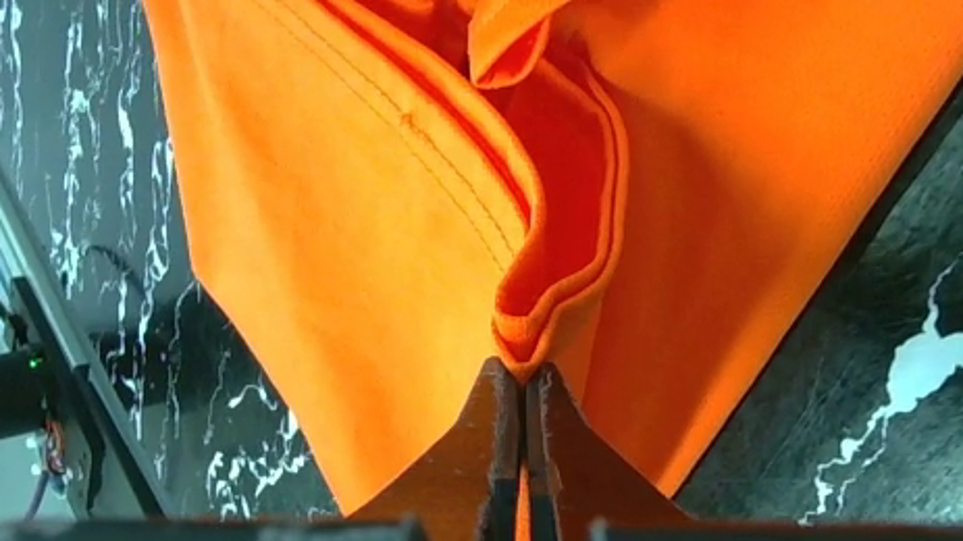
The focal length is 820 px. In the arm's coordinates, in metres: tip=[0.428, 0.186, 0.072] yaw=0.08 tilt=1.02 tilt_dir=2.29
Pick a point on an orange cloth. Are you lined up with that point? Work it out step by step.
Orange cloth: at (591, 142)
Going straight down, the gripper lands at: (686, 335)
Error right in the picture ≈ -0.017 m
Error up in the picture ≈ 0.045 m
Picture right, in the arm's axes = (cos(yaw), sin(yaw)) = (cos(0.08), sin(0.08)) = (0.997, 0.080)
Picture up, in the arm's axes = (-sin(yaw), cos(yaw)) = (-0.080, 0.997)
Move = error right × picture right + error up × picture up = -0.017 × (0.997, 0.080) + 0.045 × (-0.080, 0.997) = (-0.021, 0.044) m
New position = tip + move = (0.428, 0.186) + (-0.021, 0.044) = (0.407, 0.230) m
Length of the move = √((-0.021)² + 0.044²) = 0.049 m
Lined up (within 0.02 m)? 0.049 ≥ 0.02, so no
